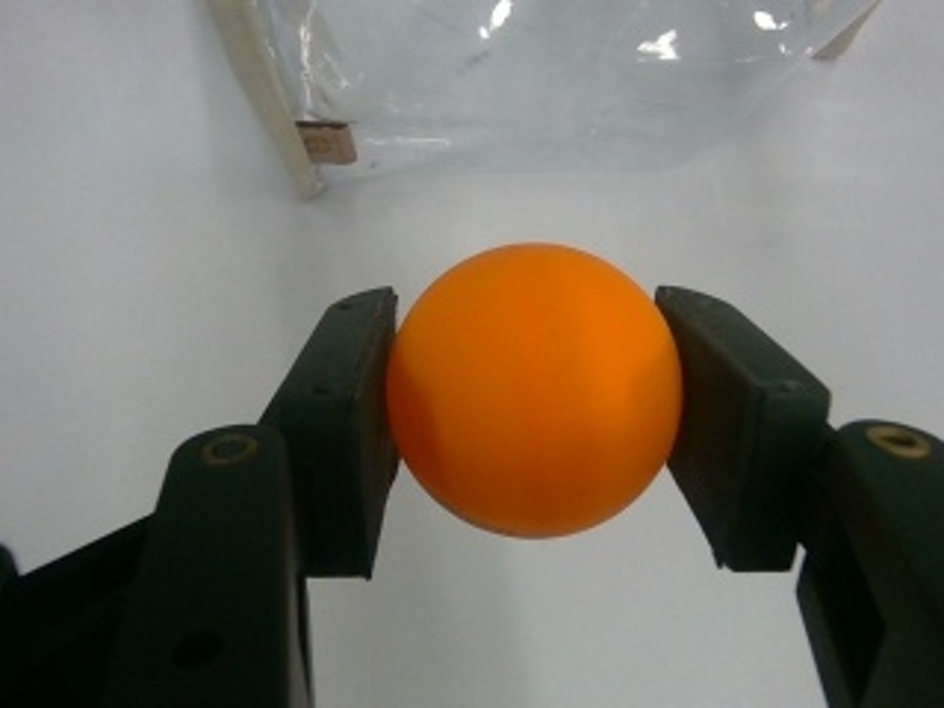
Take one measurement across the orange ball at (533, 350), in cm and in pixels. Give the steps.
Physical size ≈ 4.2 cm
Endpoints: (533, 246), (533, 535)
Size in the image = 535 - 246 = 289 px
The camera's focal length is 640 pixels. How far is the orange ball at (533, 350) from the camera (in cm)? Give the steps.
Distance = focal length · physical size / size in the image = 640 · 4.2 / 289 = 9.3 cm
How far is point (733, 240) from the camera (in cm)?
27.0
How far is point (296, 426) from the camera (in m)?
0.076
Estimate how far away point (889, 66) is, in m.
0.269
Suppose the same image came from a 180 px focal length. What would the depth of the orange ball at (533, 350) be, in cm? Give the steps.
Distance = focal length · physical size / size in the image = 180 · 4.2 / 289 = 2.6 cm
